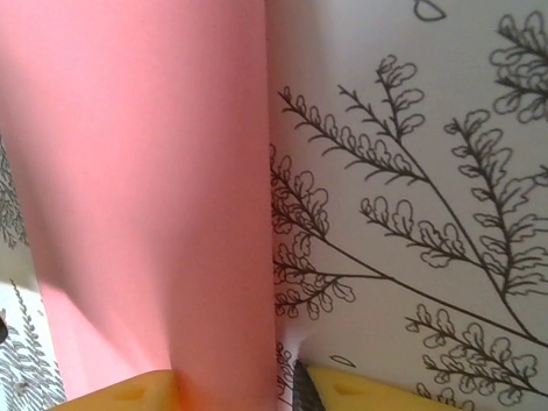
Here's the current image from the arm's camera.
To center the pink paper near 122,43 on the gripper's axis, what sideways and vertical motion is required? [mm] Left by 20 millimeters, then up by 66 millimeters.
